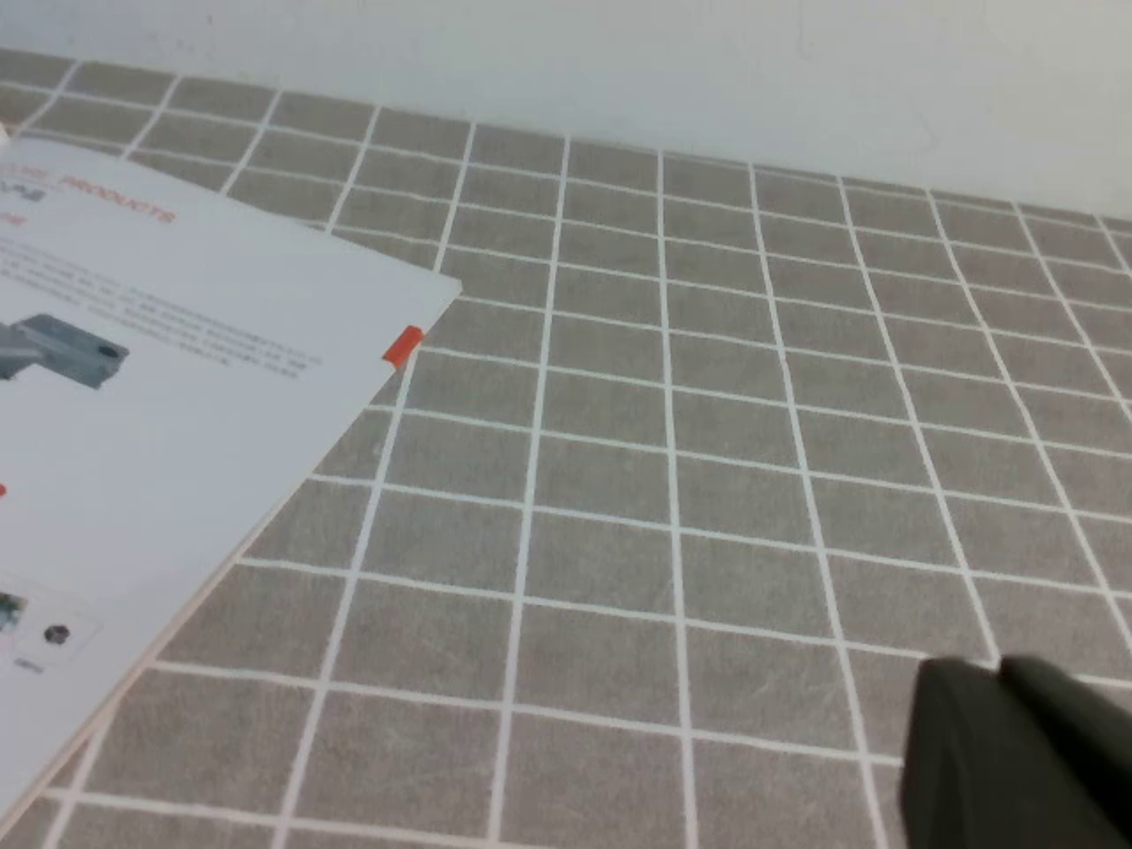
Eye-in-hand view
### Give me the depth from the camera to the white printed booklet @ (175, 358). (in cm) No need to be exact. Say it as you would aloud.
thirty-seven centimetres

